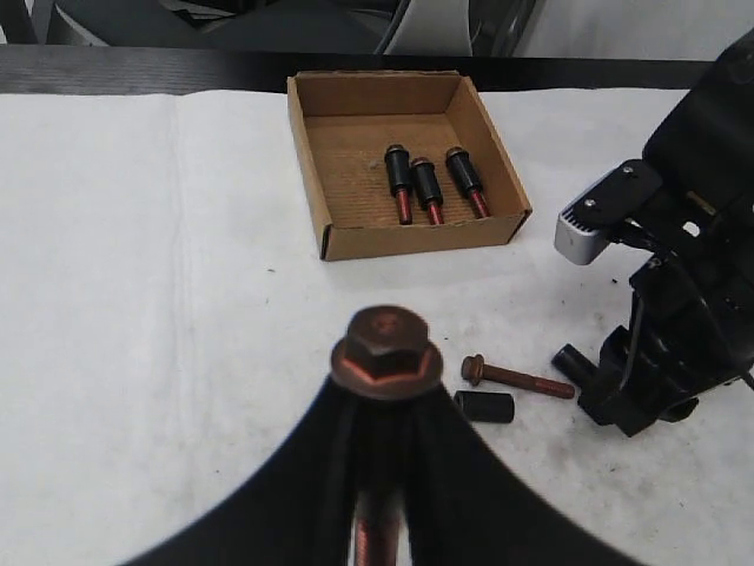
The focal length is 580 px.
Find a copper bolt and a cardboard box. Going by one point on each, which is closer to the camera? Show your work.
Copper bolt: at (475, 370), depth: about 36.4 cm
Cardboard box: at (346, 114), depth: about 50.2 cm
Compare the depths: 36.4 < 50.2
Closer to the camera: copper bolt
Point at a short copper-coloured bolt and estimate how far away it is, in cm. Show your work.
Location: (385, 360)
Edge pixels: (332, 352), (438, 352)
Span in the image = 438 - 332 = 106 px
True span: about 1.9 cm
Depth = focal length * true span / span in the image = 580 * 1.9 / 106 = 10.4 cm
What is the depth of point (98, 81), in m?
0.473
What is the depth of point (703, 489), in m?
0.361
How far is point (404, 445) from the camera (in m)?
0.104
